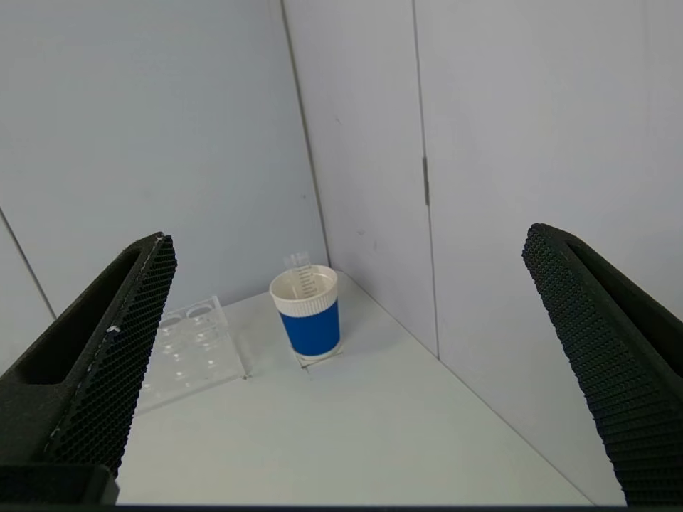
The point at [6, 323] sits 22.6 in from the camera.
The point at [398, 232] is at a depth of 19.6 in.
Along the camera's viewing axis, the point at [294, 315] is 19.5 in out.
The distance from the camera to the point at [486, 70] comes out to 12.1 in.
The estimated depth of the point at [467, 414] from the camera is 17.1 in.
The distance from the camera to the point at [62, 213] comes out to 21.9 in.
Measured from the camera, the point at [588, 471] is 13.4 in away.
